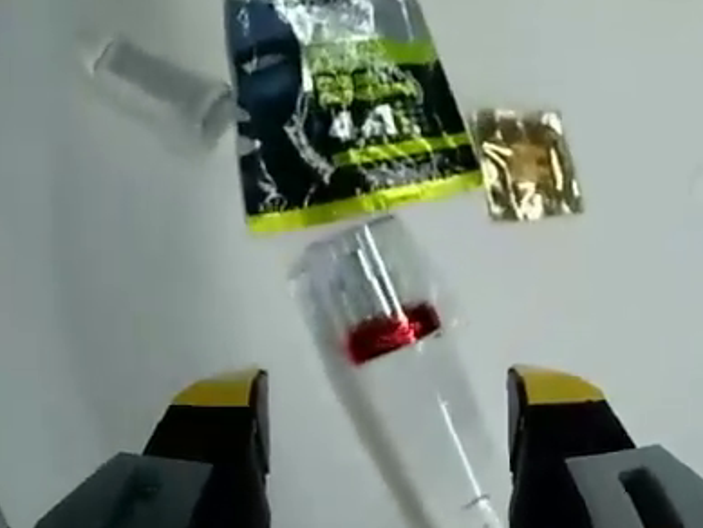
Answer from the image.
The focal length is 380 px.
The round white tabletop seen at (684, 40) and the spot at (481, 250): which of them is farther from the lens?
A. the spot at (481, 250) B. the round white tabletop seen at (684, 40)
B. the round white tabletop seen at (684, 40)
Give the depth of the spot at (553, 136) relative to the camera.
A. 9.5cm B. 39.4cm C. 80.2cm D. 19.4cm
D. 19.4cm
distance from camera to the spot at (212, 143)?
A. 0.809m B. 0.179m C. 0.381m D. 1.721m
B. 0.179m
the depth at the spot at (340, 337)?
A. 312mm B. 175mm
B. 175mm
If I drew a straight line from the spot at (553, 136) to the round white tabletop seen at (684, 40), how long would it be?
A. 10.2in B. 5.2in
A. 10.2in
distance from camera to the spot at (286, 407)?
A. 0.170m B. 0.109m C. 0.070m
A. 0.170m
